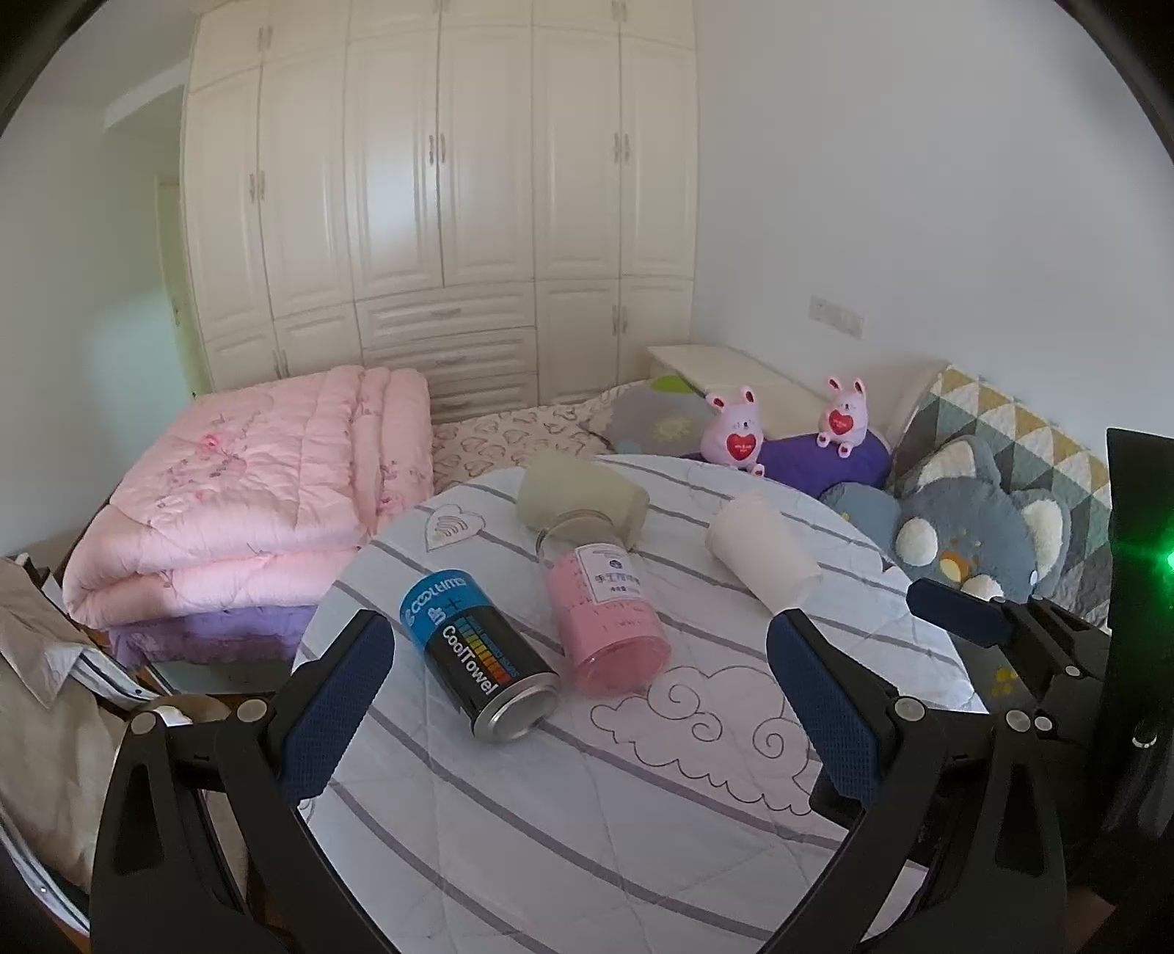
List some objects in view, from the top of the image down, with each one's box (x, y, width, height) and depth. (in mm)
pink quilt: [63, 366, 370, 263]; 742 mm
gray pillow: [586, 376, 127, 81]; 1298 mm
pink rabbit toy: [817, 377, 51, 82]; 826 mm
pink rabbit toy: [700, 386, 65, 90]; 745 mm
purple pillow: [759, 431, 133, 68]; 827 mm
white cup: [706, 491, 117, 124]; 342 mm
pink jar: [537, 510, 134, 188]; 253 mm
black and blue can: [400, 570, 160, 172]; 226 mm

